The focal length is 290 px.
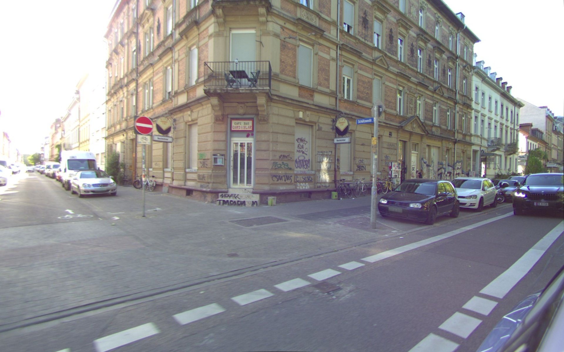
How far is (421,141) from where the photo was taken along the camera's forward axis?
23162 millimetres

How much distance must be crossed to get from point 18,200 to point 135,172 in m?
9.57

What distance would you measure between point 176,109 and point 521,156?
53666 mm

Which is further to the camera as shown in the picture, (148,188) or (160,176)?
(148,188)

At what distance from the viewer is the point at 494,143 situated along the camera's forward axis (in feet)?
115

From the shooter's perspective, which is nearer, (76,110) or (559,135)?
(76,110)

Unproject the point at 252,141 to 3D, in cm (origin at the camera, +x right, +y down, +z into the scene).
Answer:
(-116, -135, 1321)

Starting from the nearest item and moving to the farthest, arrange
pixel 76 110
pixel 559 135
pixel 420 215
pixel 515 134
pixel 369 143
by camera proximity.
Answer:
pixel 420 215
pixel 369 143
pixel 515 134
pixel 76 110
pixel 559 135

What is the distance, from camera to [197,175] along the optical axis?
1400cm

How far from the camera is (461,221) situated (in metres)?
9.86

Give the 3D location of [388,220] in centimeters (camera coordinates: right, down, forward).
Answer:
(368, 152, 969)

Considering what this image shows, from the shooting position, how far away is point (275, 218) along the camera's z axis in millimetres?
9146

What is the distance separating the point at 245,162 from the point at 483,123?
33532 millimetres

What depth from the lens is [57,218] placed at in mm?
8615

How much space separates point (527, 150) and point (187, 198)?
60.3m

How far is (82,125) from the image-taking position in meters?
45.3

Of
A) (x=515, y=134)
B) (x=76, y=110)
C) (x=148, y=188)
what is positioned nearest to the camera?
(x=148, y=188)

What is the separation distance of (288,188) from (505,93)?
41.9 meters

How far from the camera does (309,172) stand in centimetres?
1455

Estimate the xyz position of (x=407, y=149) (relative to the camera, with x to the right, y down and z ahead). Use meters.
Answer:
(9.72, -1.71, 21.88)

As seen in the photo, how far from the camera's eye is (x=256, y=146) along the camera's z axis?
12.9 metres

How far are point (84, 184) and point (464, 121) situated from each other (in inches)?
1284

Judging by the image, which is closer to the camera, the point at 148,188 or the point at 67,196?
the point at 67,196
